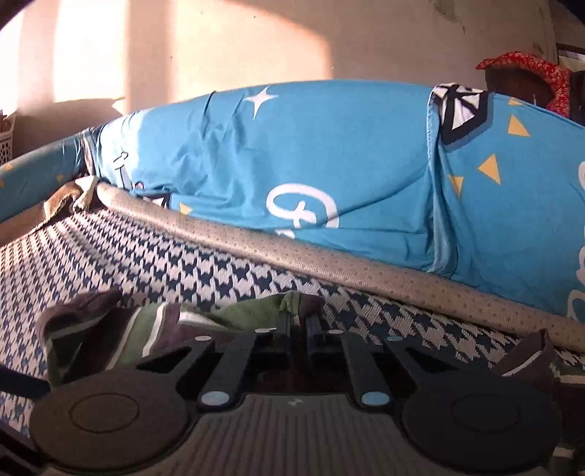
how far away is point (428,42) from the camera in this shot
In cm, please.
77.1
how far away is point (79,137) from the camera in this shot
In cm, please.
45.2
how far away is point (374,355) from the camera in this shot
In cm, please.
7.9
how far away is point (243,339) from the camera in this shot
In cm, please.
8.9
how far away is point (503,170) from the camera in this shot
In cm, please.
15.9
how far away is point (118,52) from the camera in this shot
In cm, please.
50.8
